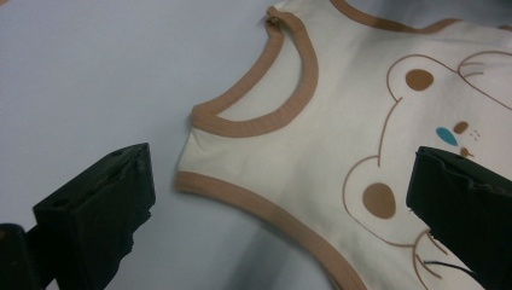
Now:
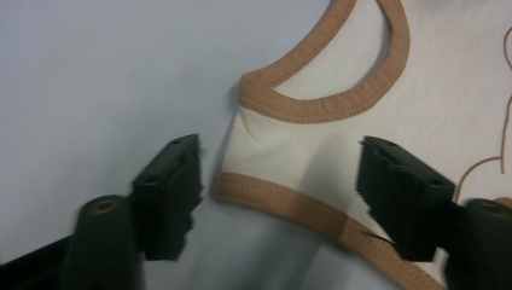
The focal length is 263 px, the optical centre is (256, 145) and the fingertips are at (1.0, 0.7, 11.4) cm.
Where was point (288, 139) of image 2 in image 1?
[226, 148]
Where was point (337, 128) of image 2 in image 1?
[261, 140]
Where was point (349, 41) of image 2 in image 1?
[274, 79]
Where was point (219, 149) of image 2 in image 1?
[177, 156]
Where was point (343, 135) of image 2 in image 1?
[266, 145]
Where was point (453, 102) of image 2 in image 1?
[347, 118]
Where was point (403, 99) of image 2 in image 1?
[310, 118]
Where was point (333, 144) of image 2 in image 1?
[258, 151]
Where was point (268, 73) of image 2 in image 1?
[214, 103]
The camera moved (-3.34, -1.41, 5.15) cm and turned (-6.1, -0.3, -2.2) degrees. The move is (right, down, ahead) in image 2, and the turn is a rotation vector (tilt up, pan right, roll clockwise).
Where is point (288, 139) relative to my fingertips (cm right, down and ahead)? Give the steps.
Same point in image 1: (226, 148)
Lens distortion: small
With the camera's turn undone = (226, 148) rotated by (6.1, 0.3, 2.2) degrees = (228, 119)
Parallax in x = 228 − 288 = -60 px
Pixels from centre = 228 − 256 = -28 px
Depth = (focal length × move right − pixels from centre × move ahead) ÷ parallax = (263 × (-3.34) − (-28) × 5.15) ÷ (-60) = (-878.42 − (-144.2)) ÷ (-60) = -734.22 ÷ (-60) = 12.2 cm
Right of the camera = (x − centre x) × depth ÷ focal length = (288 − 256) × 12.2 ÷ 263 = 1.5 cm
Down from the camera = (y − centre y) × depth ÷ focal length = (139 − 145) × 12.2 ÷ 263 = -0.3 cm
Offset = (right, down, depth) − fingertips = (1.5, -0.3, 12.2) − (1.0, 0.7, 11.4) = (0.5, -1.0, 0.8) cm
Between the fingers? maybe
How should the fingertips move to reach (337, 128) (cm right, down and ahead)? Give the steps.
Same point in image 1: (261, 140)
Lens distortion: small
With the camera's turn undone = (261, 140) rotated by (6.1, 0.3, 2.2) degrees = (263, 112)
Parallax in x = 263 − 337 = -74 px
Pixels from centre = 263 − 256 = 7 px
Depth = (focal length × move right − pixels from centre × move ahead) ÷ parallax = (263 × (-3.34) − 7 × 5.15) ÷ (-74) = (-878.42 − 36.05) ÷ (-74) = -914.47 ÷ (-74) = 12.4 cm
Right of the camera = (x − centre x) × depth ÷ focal length = (337 − 256) × 12.4 ÷ 263 = 3.8 cm
Down from the camera = (y − centre y) × depth ÷ focal length = (128 − 145) × 12.4 ÷ 263 = -0.8 cm
Offset = (right, down, depth) − fingertips = (3.8, -0.8, 12.4) − (1.0, 0.7, 11.4) = (2.8, -1.5, 1.0) cm
Between the fingers? maybe
